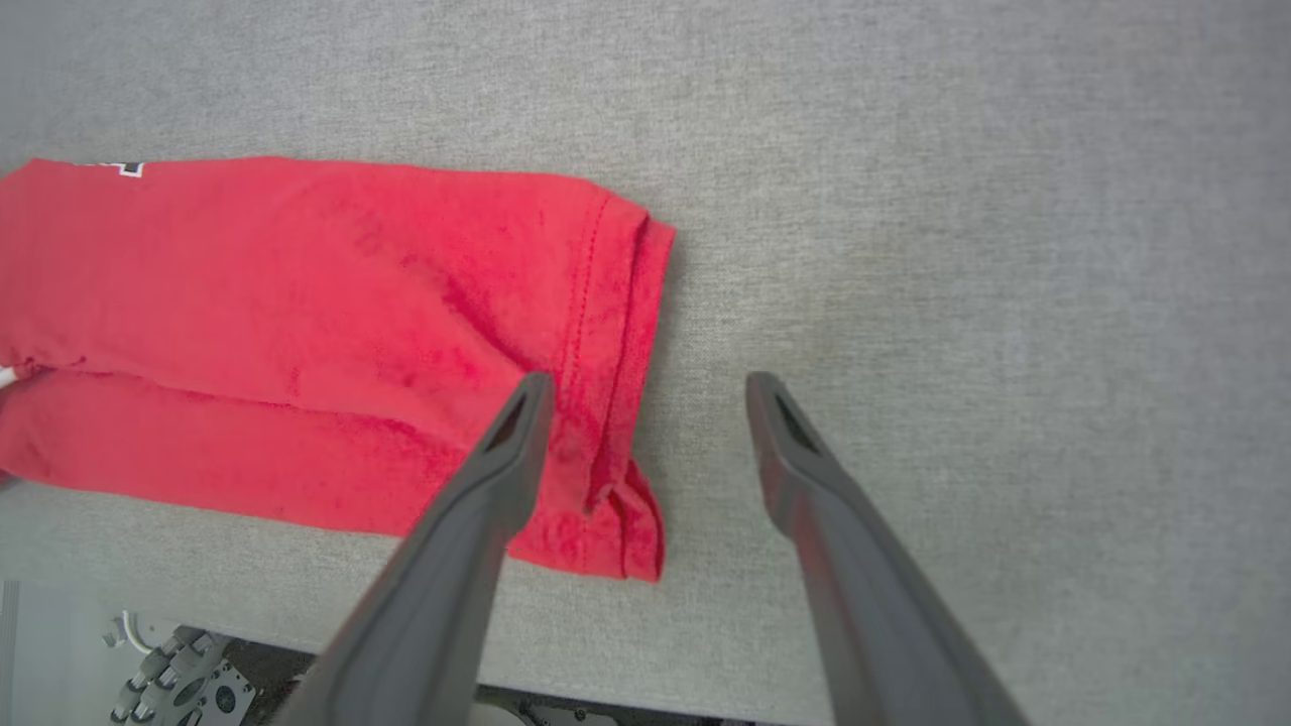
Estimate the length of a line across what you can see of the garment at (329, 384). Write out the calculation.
Actual span: about 13.5 cm
Edge pixels: (321, 525), (344, 163)
Span in the image = sqrt((344 - 321)^2 + (525 - 163)^2) = 363 px
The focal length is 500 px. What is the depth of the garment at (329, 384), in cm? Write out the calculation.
Depth = focal length * actual span / span in the image = 500 * 13.5 / 363 = 18.6 cm
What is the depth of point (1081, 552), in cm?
14.4
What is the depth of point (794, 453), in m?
0.08
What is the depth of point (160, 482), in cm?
19.9
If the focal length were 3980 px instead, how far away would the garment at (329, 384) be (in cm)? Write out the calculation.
Depth = focal length * actual span / span in the image = 3980 * 13.5 / 363 = 148.0 cm
